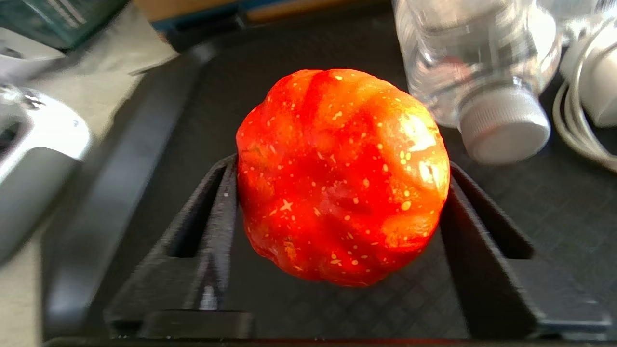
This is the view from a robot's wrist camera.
The estimated depth of the point at 145,51 from the camera is 41 cm.
Judging by eye, the point at 591,165 is 16 cm from the camera.
The estimated depth of the point at 52,41 from the camera is 47 cm.
The point at 73,151 sits 27 cm from the camera.
The camera is separated from the point at 16,261 by 25 cm.
The picture puts the point at 42,202 at a depth of 26 cm.
The depth of the point at 207,124 is 28 cm.
